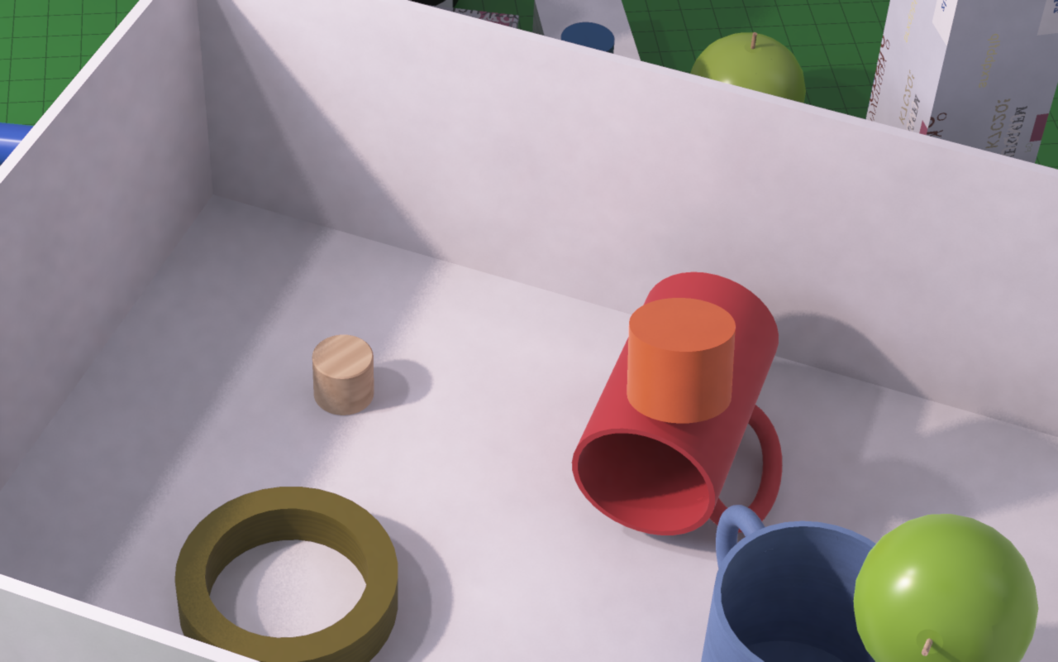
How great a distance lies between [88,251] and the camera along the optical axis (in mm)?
1064

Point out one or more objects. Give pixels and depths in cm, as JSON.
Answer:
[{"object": "mug", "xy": [655, 470], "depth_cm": 105.3}]

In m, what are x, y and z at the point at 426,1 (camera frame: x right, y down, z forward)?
(-0.064, -0.204, 1.306)

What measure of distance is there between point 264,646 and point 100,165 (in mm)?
261

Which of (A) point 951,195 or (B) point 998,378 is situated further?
(B) point 998,378

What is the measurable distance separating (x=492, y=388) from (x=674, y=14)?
0.35 metres

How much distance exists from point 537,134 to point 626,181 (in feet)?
0.17

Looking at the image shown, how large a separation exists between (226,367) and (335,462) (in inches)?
3.46

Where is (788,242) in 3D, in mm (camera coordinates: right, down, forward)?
(132, -45, 1076)

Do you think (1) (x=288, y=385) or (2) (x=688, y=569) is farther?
(1) (x=288, y=385)

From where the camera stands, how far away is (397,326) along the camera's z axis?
1136mm

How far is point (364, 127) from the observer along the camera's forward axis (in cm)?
112.6

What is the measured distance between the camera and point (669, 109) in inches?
41.10

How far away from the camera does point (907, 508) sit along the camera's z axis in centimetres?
106.2

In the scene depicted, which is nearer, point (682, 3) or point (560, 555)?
point (560, 555)

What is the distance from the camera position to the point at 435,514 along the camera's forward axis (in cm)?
104.6

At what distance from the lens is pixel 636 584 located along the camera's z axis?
102.1cm

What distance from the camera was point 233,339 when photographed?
1.12m
